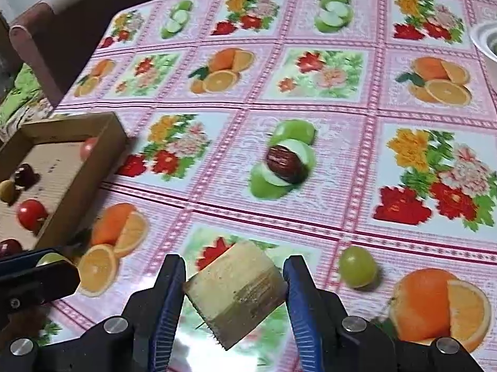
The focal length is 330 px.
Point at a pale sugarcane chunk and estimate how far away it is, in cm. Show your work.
Pixel: (239, 287)
Edges: (203, 319), (273, 264)
Apparent size = sqrt((273 - 203)**2 + (319 - 264)**2) = 89 px
Actual size ~ 3.1 cm
Distance = focal length * actual size / apparent size = 330 * 3.1 / 89 = 11.5 cm
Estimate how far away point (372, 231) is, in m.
0.194
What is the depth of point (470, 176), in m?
0.189
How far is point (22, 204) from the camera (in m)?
0.275
